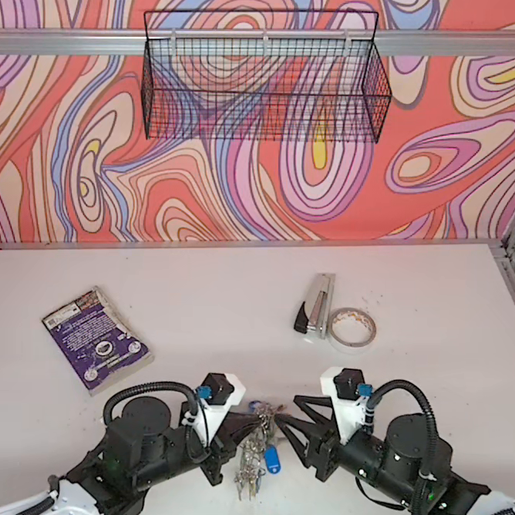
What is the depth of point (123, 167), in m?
1.14
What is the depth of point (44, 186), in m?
1.16
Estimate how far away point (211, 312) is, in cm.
111.7
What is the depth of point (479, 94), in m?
1.03
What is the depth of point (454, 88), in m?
1.03
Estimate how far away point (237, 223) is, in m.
1.25
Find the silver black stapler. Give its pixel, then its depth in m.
(313, 317), 1.091 m
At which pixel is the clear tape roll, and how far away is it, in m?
(351, 326), 1.097 m
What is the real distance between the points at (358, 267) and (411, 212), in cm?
17.2
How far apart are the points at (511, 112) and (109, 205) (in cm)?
80.9
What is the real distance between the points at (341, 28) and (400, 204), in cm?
42.1
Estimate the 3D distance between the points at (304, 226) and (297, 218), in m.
0.03
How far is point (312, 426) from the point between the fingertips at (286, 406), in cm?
7.7
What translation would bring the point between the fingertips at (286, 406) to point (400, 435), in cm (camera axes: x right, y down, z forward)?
11.1, 0.3, -15.8
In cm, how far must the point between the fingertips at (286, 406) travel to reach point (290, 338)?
30.5
